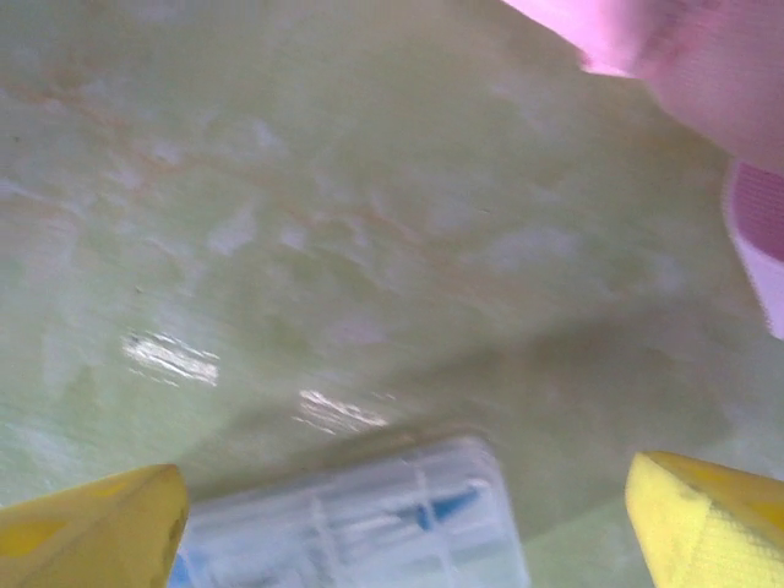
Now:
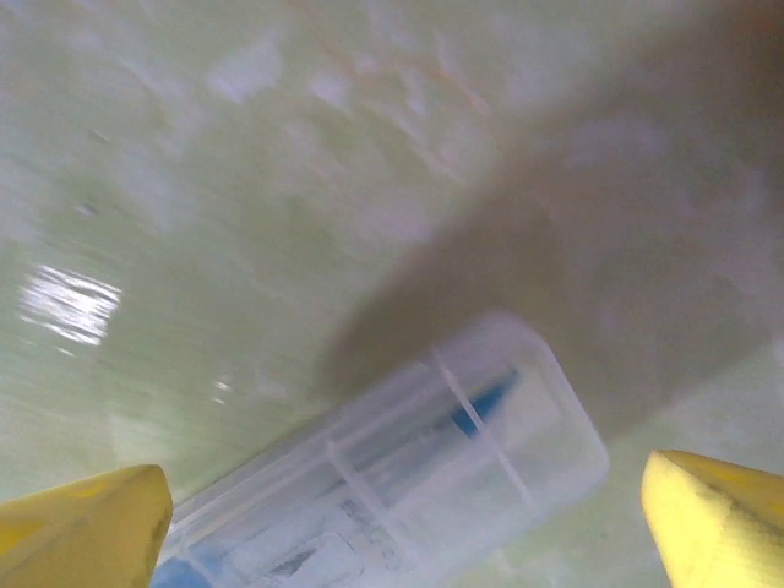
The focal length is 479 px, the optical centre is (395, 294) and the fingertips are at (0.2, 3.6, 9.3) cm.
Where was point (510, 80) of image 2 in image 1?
[431, 212]
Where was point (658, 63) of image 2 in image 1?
[555, 181]
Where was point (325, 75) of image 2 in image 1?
[289, 229]
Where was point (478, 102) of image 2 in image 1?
[409, 233]
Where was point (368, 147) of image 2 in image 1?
[327, 276]
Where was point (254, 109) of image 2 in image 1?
[240, 258]
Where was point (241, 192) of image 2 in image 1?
[237, 317]
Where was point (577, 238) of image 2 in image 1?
[509, 328]
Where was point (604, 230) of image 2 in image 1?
[533, 319]
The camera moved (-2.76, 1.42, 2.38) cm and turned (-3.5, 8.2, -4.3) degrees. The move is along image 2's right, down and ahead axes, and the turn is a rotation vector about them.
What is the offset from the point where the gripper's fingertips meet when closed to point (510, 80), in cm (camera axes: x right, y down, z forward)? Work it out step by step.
Same point in image 1: (431, 212)
Lens distortion: small
With the camera's turn undone = (431, 212) rotated by (3.5, -8.2, 4.3) degrees = (370, 182)
Shift in x = 370 - 510 = -140 px
Pixels from centre = 370 - 395 = -25 px
Depth = (focal length * move right - pixels from centre * move ahead) / shift = (479 * (-2.76) - (-25) * 2.38) / (-140) = (-1322.04 - (-59.5)) / (-140) = -1262.54 / (-140) = 9.0 cm
Right of the camera = (x - centre x) * depth / focal length = (510 - 395) * 9.0 / 479 = 2.2 cm
Down from the camera = (y - centre y) * depth / focal length = (80 - 294) * 9.0 / 479 = -4.0 cm
From the fingertips = (right, down, depth) - fingertips = (2.2, -4.0, 9.0) - (0.2, 3.6, 9.3) = (2.0, -7.6, -0.3) cm
Between the fingers? no
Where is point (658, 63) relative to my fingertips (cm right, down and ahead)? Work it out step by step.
Same point in image 1: (555, 181)
Lens distortion: small
With the camera's turn undone = (555, 181) rotated by (3.5, -8.2, 4.3) degrees = (492, 164)
Shift in x = 492 - 658 = -166 px
Pixels from centre = 492 - 395 = 97 px
Depth = (focal length * move right - pixels from centre * move ahead) / shift = (479 * (-2.76) - 97 * 2.38) / (-166) = (-1322.04 - 230.86) / (-166) = -1552.9 / (-166) = 9.4 cm
Right of the camera = (x - centre x) * depth / focal length = (658 - 395) * 9.4 / 479 = 5.2 cm
Down from the camera = (y - centre y) * depth / focal length = (63 - 294) * 9.4 / 479 = -4.5 cm
From the fingertips = (right, down, depth) - fingertips = (5.2, -4.5, 9.4) - (0.2, 3.6, 9.3) = (5.0, -8.1, 0.1) cm
Between the fingers? no
